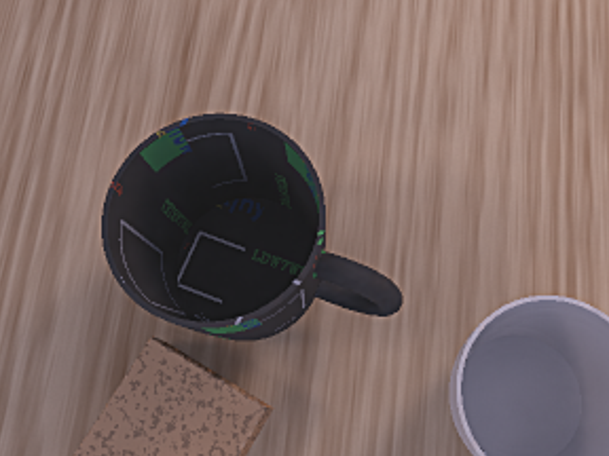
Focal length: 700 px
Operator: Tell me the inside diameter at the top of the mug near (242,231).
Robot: 7.0 centimeters.
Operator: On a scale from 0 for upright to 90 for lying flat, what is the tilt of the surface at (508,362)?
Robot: 90°.
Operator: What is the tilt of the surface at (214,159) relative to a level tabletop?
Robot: 87°.
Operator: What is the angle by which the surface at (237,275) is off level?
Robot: 0°.
